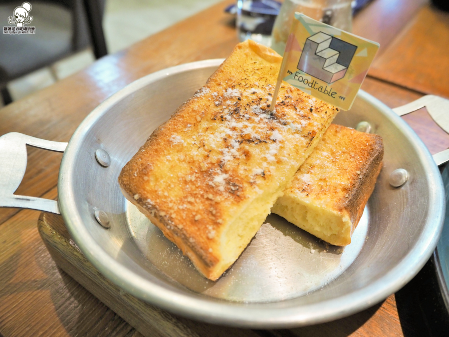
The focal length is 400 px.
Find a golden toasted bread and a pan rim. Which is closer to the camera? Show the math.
Golden toasted bread: at (224, 159), depth ≈ 19.8 cm
Pan rim: at (231, 307), depth ≈ 15.5 cm
Depths: 15.5 < 19.8
Closer: pan rim
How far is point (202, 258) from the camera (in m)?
0.177
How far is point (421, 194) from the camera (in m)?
0.204
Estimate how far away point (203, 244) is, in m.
0.179
